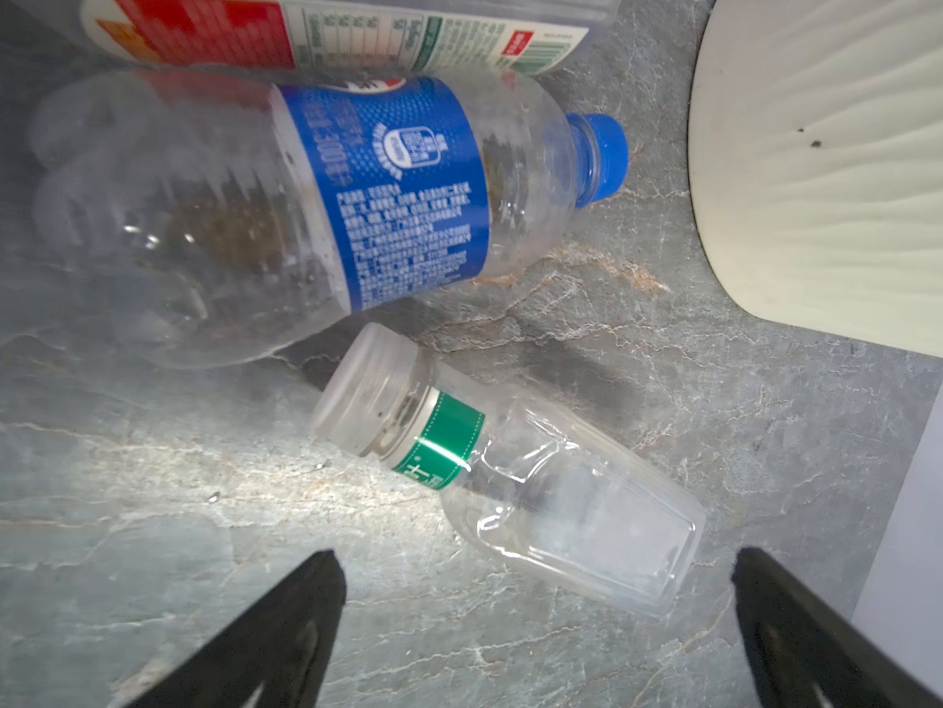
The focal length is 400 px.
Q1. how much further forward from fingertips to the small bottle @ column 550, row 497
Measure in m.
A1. That'd be 0.048 m.

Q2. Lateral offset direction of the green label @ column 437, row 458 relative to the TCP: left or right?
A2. Hmm, left.

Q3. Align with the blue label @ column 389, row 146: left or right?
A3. Looks like left.

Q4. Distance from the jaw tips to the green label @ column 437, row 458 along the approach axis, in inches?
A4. The green label @ column 437, row 458: 1.7 in.

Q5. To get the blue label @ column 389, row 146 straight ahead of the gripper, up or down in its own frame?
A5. To aim directly at the blue label @ column 389, row 146, the end effector must shift, in its own frame, up.

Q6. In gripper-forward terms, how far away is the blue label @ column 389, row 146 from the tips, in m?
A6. Approx. 0.045 m.

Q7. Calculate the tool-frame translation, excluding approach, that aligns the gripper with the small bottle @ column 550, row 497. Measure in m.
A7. You'd move 0.009 m to the right and 0.025 m down.

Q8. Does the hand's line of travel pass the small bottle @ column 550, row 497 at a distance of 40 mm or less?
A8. Yes

